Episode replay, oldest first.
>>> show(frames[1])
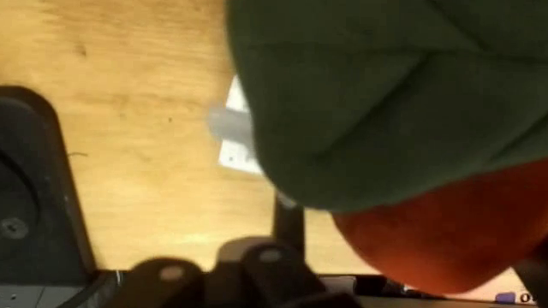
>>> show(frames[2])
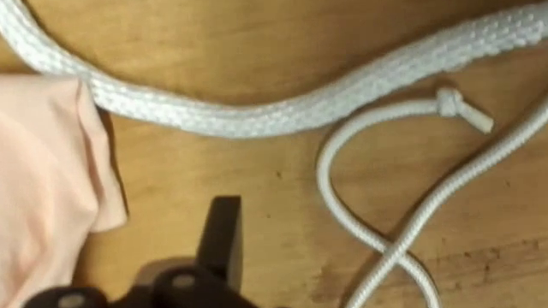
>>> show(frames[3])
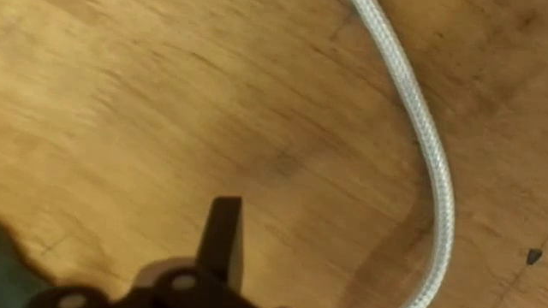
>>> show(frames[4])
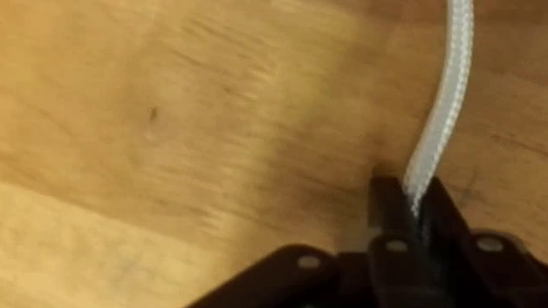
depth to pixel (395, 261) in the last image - 12.2 centimeters.
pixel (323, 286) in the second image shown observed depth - 28.9 centimeters.
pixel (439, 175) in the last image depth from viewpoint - 18.1 centimeters.
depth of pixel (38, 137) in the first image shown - 19.9 centimeters.
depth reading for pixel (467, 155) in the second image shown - 26.1 centimeters.
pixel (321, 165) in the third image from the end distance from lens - 26.1 centimeters.
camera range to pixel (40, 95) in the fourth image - 18.1 centimeters.
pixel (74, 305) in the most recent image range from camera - 19.3 centimeters.
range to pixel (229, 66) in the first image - 19.0 centimeters.
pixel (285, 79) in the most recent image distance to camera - 17.8 centimeters.
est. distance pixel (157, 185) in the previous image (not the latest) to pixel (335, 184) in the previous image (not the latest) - 5.8 centimeters.
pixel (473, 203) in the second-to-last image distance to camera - 20.6 centimeters.
